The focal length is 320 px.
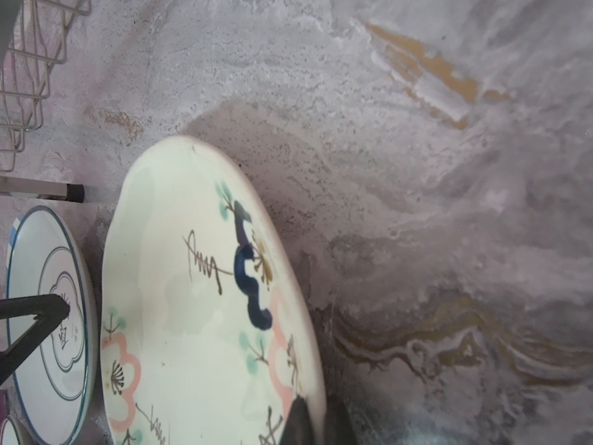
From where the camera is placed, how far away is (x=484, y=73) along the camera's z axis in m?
0.088

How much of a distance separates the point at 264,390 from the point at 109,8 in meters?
0.299

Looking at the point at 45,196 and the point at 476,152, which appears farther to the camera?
the point at 45,196

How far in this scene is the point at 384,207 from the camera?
108 millimetres

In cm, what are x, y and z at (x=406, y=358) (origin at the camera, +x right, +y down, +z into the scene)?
(3.7, 4.2, 10.1)

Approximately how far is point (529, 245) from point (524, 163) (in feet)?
0.068

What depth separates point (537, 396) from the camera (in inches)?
3.05

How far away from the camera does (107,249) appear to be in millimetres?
206

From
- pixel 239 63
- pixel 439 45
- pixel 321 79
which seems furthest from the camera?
pixel 239 63

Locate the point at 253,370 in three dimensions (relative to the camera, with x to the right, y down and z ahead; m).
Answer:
(-0.018, 0.059, 0.134)

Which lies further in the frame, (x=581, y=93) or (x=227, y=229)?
(x=227, y=229)

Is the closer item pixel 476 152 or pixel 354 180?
pixel 476 152

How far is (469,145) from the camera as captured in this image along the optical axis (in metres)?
0.090

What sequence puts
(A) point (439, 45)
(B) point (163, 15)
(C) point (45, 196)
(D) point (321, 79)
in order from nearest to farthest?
(A) point (439, 45), (D) point (321, 79), (B) point (163, 15), (C) point (45, 196)

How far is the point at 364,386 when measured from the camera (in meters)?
0.111

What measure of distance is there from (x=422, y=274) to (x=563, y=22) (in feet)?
0.234

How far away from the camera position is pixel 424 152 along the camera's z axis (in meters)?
0.099

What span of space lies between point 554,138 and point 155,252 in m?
0.187

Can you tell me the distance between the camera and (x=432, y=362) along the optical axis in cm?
9.5

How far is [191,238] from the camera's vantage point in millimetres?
164

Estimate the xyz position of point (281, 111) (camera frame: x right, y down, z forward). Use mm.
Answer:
(-6, -45, 141)

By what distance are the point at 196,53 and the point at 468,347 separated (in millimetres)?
190

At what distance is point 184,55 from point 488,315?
199 mm
